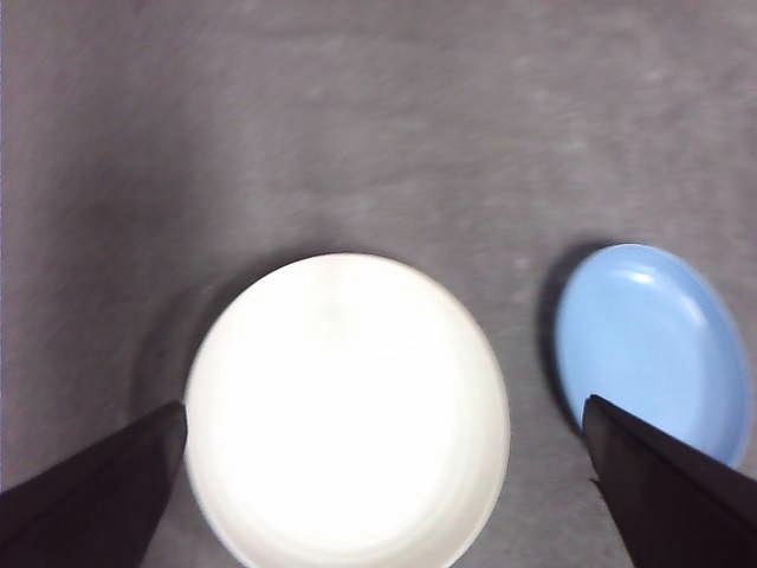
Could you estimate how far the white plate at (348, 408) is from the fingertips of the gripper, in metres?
0.233 m
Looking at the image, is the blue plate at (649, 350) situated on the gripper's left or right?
Right
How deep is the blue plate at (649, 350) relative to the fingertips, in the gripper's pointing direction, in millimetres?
300 mm
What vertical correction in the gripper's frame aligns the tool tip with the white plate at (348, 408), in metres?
Down by 0.127 m
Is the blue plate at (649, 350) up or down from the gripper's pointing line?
Down
